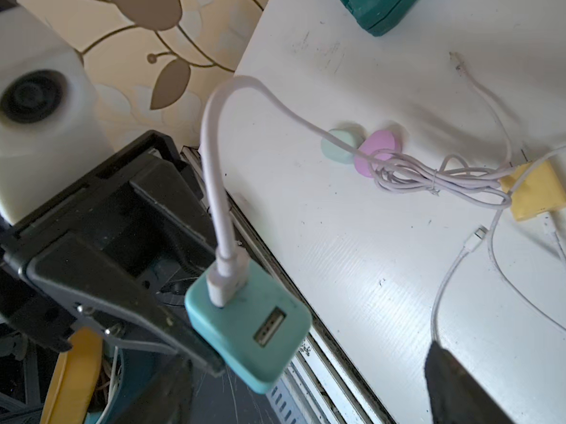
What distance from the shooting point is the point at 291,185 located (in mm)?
488

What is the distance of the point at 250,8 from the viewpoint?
2.059 feet

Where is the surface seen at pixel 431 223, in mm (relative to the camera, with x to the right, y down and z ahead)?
(162, 11, 340)

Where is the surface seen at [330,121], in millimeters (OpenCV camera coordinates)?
(70, -121, 450)

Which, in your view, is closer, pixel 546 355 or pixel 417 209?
pixel 546 355

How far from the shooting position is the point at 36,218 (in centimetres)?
16.1

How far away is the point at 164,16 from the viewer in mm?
569

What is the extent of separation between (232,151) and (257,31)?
215 mm

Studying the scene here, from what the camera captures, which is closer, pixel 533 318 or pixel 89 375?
pixel 533 318

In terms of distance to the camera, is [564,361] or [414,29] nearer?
[564,361]

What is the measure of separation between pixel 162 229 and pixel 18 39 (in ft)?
0.335

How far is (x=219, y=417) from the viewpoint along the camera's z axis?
0.544 m

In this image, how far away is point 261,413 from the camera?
0.482 m

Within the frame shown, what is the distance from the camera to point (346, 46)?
44.3 cm

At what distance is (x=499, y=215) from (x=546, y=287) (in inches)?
2.66

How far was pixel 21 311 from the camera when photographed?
169mm

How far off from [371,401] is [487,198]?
0.243 m
